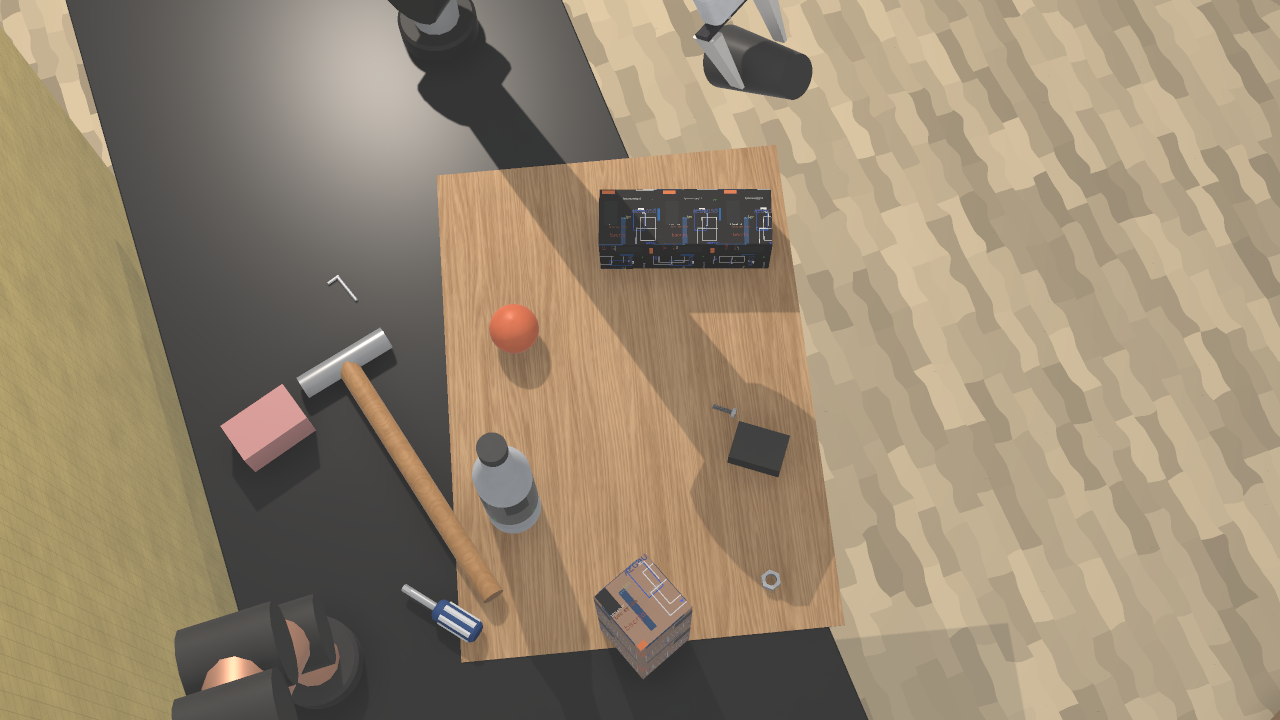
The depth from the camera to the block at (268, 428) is 1.59 m.
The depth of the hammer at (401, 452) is 1.60 m.
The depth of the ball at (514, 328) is 1.61 m.
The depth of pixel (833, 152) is 2.53 m.
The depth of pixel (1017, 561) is 2.28 m.
